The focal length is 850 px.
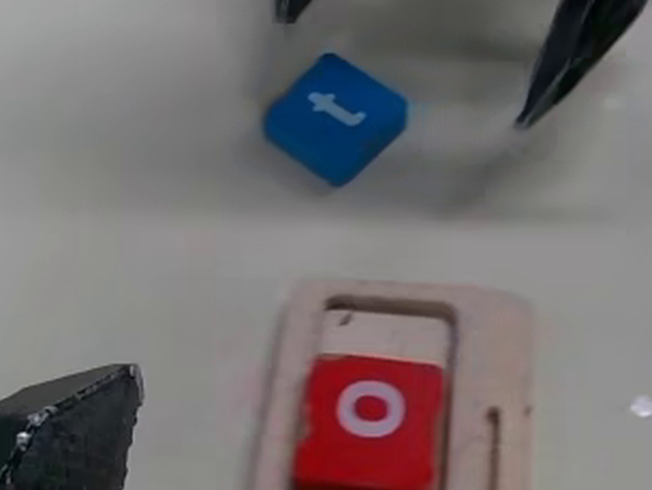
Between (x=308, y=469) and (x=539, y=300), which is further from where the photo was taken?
(x=539, y=300)

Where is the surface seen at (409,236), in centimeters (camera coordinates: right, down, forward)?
(2.1, -0.2, 21.7)

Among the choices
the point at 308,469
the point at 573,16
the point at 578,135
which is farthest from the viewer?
the point at 578,135

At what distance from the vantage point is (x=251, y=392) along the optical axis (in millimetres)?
195

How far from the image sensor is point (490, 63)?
248 mm

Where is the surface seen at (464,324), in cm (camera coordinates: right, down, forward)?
(3.3, 1.9, 20.1)

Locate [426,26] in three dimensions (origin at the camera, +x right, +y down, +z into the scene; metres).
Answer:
(0.030, -0.064, 0.257)

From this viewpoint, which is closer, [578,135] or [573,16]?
[573,16]

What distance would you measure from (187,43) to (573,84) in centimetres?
11.2

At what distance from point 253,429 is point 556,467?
6.9 centimetres

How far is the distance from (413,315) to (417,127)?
0.06 meters

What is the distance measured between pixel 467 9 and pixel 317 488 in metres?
0.15

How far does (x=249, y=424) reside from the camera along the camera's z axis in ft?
0.62

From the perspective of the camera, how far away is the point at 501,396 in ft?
0.62

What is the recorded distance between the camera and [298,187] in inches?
8.94

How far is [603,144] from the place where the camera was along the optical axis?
230mm

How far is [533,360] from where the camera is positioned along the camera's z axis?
0.20 meters

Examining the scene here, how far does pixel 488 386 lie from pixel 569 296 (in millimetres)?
33

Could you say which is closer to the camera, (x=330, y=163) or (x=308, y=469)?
(x=308, y=469)

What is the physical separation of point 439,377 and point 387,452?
0.069 feet

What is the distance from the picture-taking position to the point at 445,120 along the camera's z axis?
0.779 ft

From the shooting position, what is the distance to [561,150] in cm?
23.0

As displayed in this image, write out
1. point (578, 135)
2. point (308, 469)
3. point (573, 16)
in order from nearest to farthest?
point (308, 469), point (573, 16), point (578, 135)
